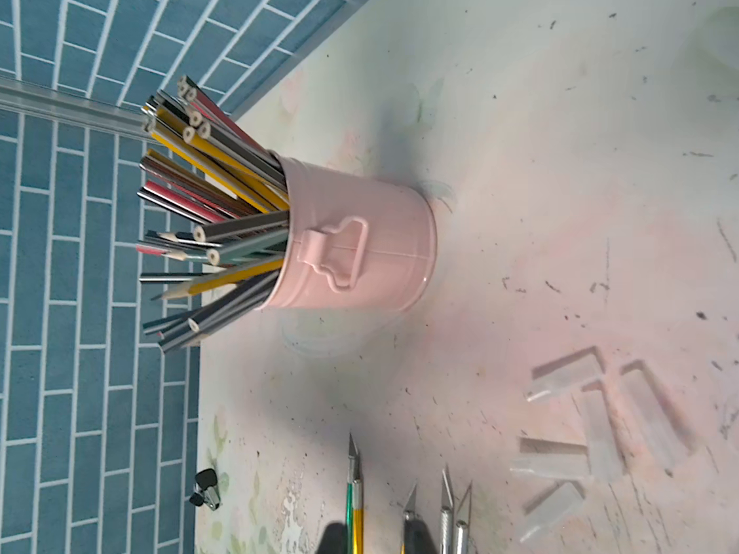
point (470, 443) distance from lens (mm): 285
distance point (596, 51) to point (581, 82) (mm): 15
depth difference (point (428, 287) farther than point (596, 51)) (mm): 85
